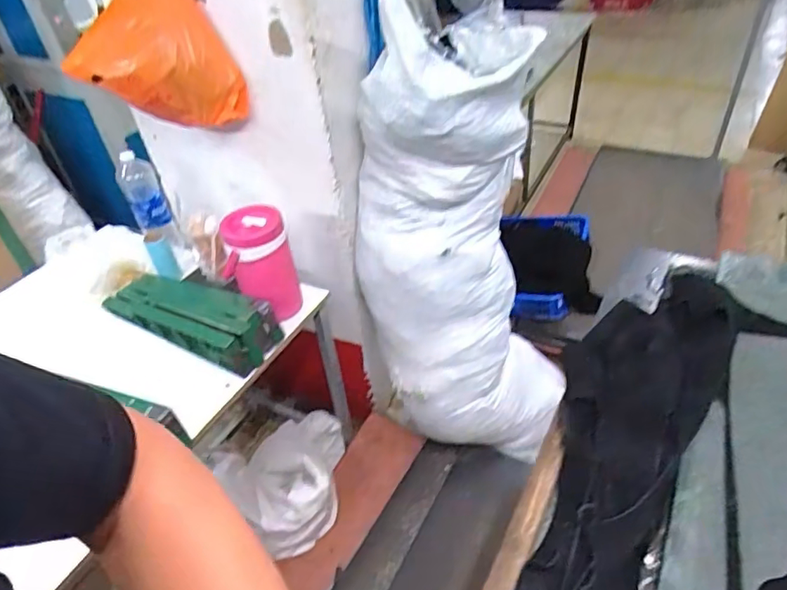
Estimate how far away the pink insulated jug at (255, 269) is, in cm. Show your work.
Opposite edges: (250, 204), (280, 322)
Real span: about 28.2 cm
Span in pixels = sqrt((280 - 250)^2 + (322 - 204)^2) = 122 px
Focal length: about 540 px
Distance from the camera = focal length * real span / span in pixels = 540 * 28.2 / 122 = 124.8 cm
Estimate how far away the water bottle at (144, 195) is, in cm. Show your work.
Opposite edges: (124, 150), (160, 228)
Real span: about 22.8 cm
Span in pixels = sqrt((160 - 124)^2 + (228 - 150)^2) = 86 px
Distance from the camera = focal length * real span / span in pixels = 540 * 22.8 / 86 = 143.2 cm
